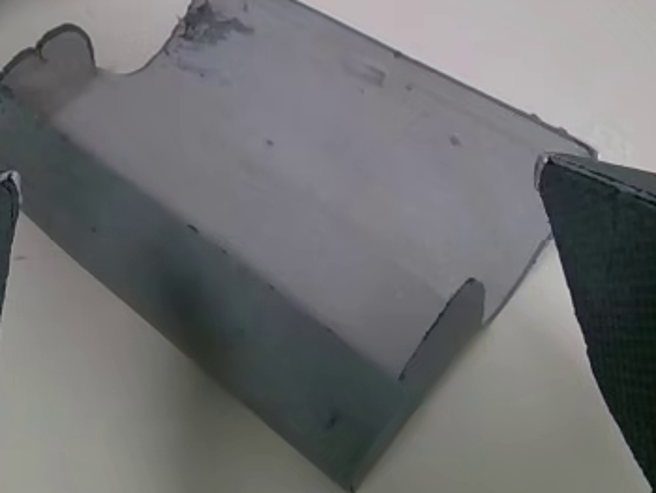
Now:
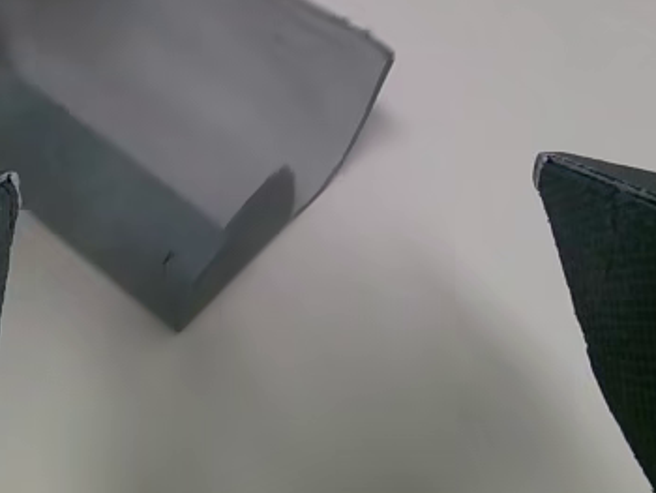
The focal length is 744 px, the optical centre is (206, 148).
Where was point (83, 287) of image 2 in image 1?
[235, 437]
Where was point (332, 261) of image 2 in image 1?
[530, 390]
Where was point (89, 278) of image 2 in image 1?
[241, 424]
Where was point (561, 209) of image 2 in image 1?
on the gripper
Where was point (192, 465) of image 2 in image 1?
out of view
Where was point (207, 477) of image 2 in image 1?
out of view
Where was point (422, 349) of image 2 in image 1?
out of view
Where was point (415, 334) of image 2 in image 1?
out of view
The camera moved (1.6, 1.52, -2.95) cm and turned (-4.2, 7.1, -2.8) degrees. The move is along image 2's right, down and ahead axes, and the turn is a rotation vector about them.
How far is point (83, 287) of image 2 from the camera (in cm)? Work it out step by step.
In image 1: (235, 437)
Lens distortion: small
Without the rotation = (235, 437) rotated by (4.2, -7.1, 2.8) degrees = (130, 376)
Disparity in y = 376 − 287 = 89 px
Pixels from centre = 376 − 148 = 228 px
Depth = (focal length × move down − pixels from centre × move ahead) ÷ disparity = (744 × 1.52 − 228 × (-2.95)) ÷ 89 = (1130.88 − (-672.6)) ÷ 89 = 1803.48 ÷ 89 = 20.3 cm
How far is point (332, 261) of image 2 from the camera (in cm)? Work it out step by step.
In image 1: (530, 390)
Lens distortion: small
Without the rotation = (530, 390) rotated by (4.2, -7.1, 2.8) degrees = (410, 334)
Disparity in x = 410 − 332 = 78 px
Pixels from centre = 410 − 206 = 204 px
Depth = (focal length × move right − pixels from centre × move ahead) ÷ disparity = (744 × 1.6 − 204 × (-2.95)) ÷ 78 = (1190.4 − (-601.8)) ÷ 78 = 1792.2 ÷ 78 = 23.0 cm
